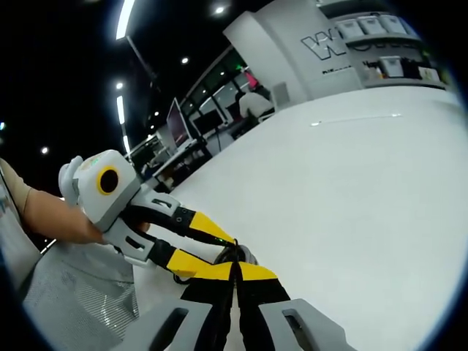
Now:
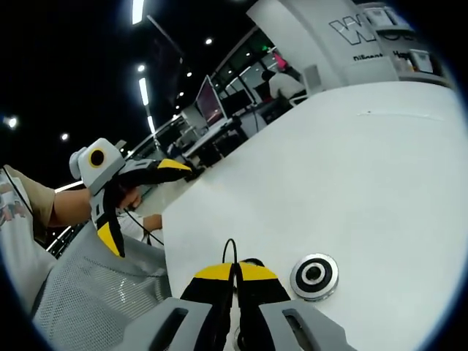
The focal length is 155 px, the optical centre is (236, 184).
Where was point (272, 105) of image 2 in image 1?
[242, 124]
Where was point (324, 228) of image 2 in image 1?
[252, 226]
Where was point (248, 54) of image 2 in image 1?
[222, 73]
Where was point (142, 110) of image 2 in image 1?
[119, 129]
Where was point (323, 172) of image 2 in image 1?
[262, 181]
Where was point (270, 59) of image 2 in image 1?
[242, 79]
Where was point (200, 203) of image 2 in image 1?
hidden
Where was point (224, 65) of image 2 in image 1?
[199, 85]
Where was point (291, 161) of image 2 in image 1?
[239, 174]
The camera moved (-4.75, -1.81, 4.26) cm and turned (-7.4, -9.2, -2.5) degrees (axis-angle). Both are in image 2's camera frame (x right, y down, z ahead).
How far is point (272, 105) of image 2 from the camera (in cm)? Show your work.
Same point in image 1: (242, 124)
Lens distortion: too large to triangulate
Depth ≈ 188.6 cm
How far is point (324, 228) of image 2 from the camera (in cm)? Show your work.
Same point in image 1: (252, 226)
Lens distortion: too large to triangulate
Depth ≈ 14.5 cm
